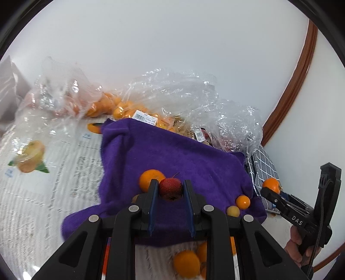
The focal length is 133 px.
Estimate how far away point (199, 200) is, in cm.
8.8
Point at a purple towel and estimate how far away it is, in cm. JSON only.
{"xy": [183, 155], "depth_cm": 30.6}
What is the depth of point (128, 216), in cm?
6.8
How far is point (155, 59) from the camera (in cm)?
31.0
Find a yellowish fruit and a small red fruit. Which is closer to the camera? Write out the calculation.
Yellowish fruit: pixel (233, 211), depth ~ 21.0 cm
Small red fruit: pixel (171, 188), depth ~ 11.2 cm
Comparison: 11.2 < 21.0
Closer to the camera: small red fruit
